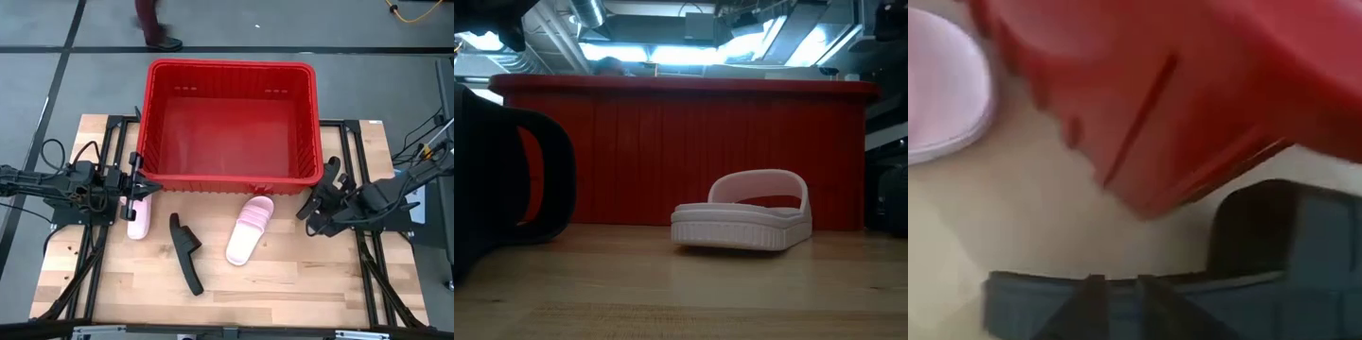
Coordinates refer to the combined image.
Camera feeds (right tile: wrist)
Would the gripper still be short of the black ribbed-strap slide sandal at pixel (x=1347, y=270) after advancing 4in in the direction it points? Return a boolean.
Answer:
false
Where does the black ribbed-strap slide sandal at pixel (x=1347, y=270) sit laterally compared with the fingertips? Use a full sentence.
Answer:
The left-right offset of the black ribbed-strap slide sandal at pixel (x=1347, y=270) with respect to the end effector is 3.7in right.
